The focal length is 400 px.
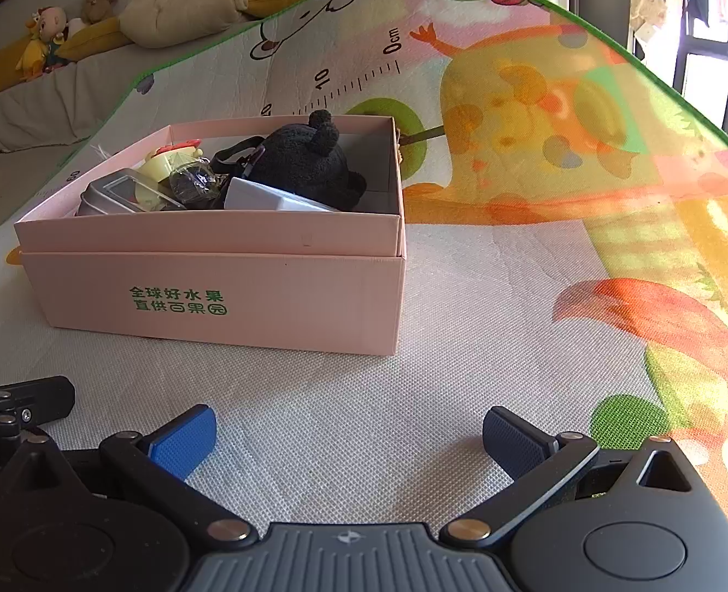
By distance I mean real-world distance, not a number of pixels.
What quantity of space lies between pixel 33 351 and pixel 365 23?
1.674 ft

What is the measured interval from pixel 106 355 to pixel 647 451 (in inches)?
8.65

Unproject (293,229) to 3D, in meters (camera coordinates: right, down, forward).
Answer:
(-0.026, -0.024, 0.146)

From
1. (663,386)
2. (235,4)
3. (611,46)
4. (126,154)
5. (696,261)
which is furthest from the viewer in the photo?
(235,4)

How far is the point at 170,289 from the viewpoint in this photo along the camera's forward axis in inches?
6.56

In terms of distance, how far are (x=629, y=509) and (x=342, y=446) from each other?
4.18 inches

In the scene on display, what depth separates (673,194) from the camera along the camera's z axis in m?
0.288

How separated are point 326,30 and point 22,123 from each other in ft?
4.738

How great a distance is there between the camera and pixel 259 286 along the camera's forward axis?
6.45 inches

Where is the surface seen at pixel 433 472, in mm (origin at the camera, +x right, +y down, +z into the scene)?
(25, 62, 134)

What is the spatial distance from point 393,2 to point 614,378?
509mm

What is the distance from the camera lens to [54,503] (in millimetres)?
48

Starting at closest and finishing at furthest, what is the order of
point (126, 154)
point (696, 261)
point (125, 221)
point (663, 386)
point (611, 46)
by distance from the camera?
point (125, 221) → point (663, 386) → point (126, 154) → point (696, 261) → point (611, 46)

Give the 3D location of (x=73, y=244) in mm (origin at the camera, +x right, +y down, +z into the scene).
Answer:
(-126, -24, 144)

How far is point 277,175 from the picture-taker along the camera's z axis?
25.7cm

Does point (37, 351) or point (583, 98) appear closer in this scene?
point (37, 351)

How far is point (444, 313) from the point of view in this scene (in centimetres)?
20.9

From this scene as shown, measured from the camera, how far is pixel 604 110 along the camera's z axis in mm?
327

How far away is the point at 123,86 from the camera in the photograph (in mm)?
994

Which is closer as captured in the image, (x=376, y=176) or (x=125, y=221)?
(x=125, y=221)

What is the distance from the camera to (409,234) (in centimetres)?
29.1

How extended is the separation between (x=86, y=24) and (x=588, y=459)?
1764 millimetres

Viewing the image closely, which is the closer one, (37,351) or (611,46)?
(37,351)
